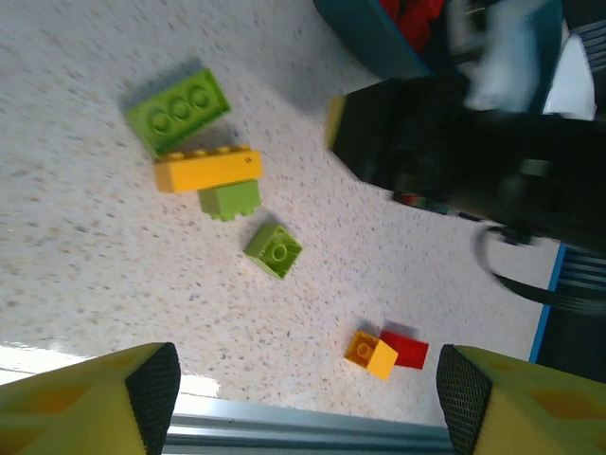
[request] If you ran a tape measure from the lens to each object, which of the larger light green plastic brick near (x=165, y=120) or the red lego near (x=411, y=350) would give the smaller reading?
A) the larger light green plastic brick
B) the red lego
[reply] A
[request] Scrolling through this picture from its lower end, which of the red lego near (x=411, y=350) or the larger light green plastic brick near (x=165, y=120) do you come across first?
A) the larger light green plastic brick
B) the red lego
[reply] B
[request] Between the claim that the larger light green plastic brick near (x=165, y=120) is further left than the red lego near (x=411, y=350) and the claim that the red lego near (x=411, y=350) is further left than the larger light green plastic brick near (x=165, y=120), which is correct, the first claim or the second claim?
A) the second claim
B) the first claim
[reply] B
[request] If the robot finishes with the red lego near (x=411, y=350) and moves on to the larger light green plastic brick near (x=165, y=120), is its sideways motion in the image to the left or right?
A) left
B) right
[reply] A
[request] If the camera fired its flash, would the yellow-orange lego near (x=201, y=170) catch more of that light than the red lego near (x=411, y=350)?
A) yes
B) no
[reply] A
[request] Would the yellow-orange lego near (x=201, y=170) get closer to the centre if the camera's view shifted left?
A) yes
B) no
[reply] A
